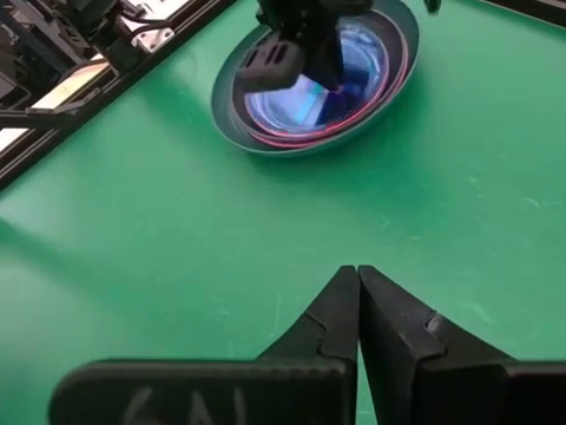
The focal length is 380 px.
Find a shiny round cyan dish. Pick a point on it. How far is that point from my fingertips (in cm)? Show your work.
Where the fingertips would meet: at (354, 279), depth ≈ 10.9 cm
Shiny round cyan dish: at (294, 122), depth ≈ 39.9 cm
Forward = object depth - fingertip depth = 39.9 - 10.9 = 29.0 cm
Right of the fingertips ≈ -3.5 cm
Down from the fingertips ≈ -11.5 cm
Distance = √(forward² + right² + down²) = √(29.0² + (-3.5)² + (-11.5)²) = 31.4 cm
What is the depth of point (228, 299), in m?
0.362
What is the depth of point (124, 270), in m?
0.425
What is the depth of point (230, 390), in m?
0.035
